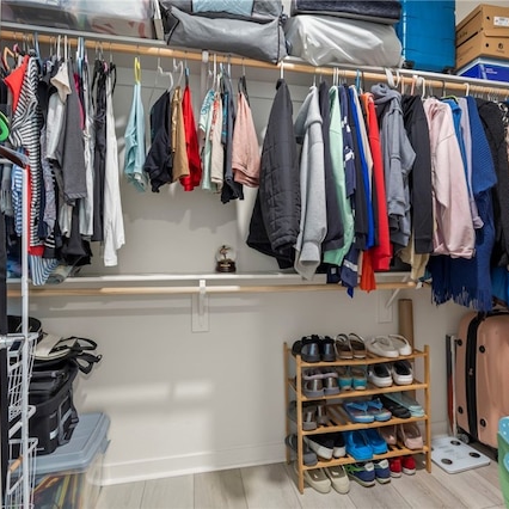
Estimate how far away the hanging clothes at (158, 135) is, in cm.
137.1
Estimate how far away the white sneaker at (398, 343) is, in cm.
180.7
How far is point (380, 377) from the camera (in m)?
1.74
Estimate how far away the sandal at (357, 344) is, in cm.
184.4
